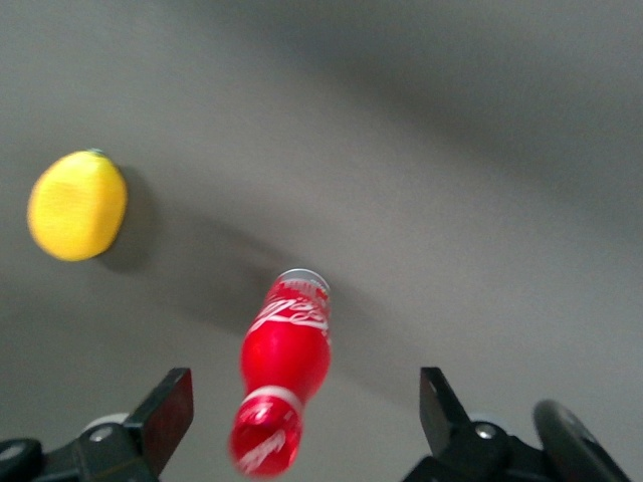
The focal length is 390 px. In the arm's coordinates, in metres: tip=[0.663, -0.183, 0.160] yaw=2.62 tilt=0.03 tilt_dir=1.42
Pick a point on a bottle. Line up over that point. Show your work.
Bottle: pixel (285, 367)
Spot straight below the gripper: (306, 334)
Offset right in the picture ≈ -0.008 m
Offset up in the picture ≈ -0.006 m
Picture right, in the arm's axes = (cos(yaw), sin(yaw)) = (cos(2.62), sin(2.62)) = (-0.867, 0.498)
Picture up, in the arm's axes = (-sin(yaw), cos(yaw)) = (-0.498, -0.867)
Move = offset right * picture right + offset up * picture up = -0.008 * (-0.867, 0.498) + (-0.006) * (-0.498, -0.867) = (0.010, 0.001) m
Target = tip + move = (0.663, -0.183) + (0.010, 0.001) = (0.673, -0.182) m
Length of the move = sqrt(0.010^2 + 0.001^2) = 0.010 m
Already lined up (within 0.02 m)? 0.010 < 0.02, so yes
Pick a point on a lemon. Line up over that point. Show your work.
Lemon: pixel (76, 204)
Spot straight below the gripper: (306, 334)
Offset right in the picture ≈ -0.156 m
Offset up in the picture ≈ 0.063 m
Picture right, in the arm's axes = (cos(yaw), sin(yaw)) = (cos(2.62), sin(2.62)) = (-0.867, 0.498)
Picture up, in the arm's axes = (-sin(yaw), cos(yaw)) = (-0.498, -0.867)
Move = offset right * picture right + offset up * picture up = -0.156 * (-0.867, 0.498) + 0.063 * (-0.498, -0.867) = (0.104, -0.132) m
Target = tip + move = (0.663, -0.183) + (0.104, -0.132) = (0.767, -0.315) m
Length of the move = sqrt(0.104^2 + (-0.132)^2) = 0.168 m
Already lined up (within 0.02 m)? 0.168 >= 0.02, so no
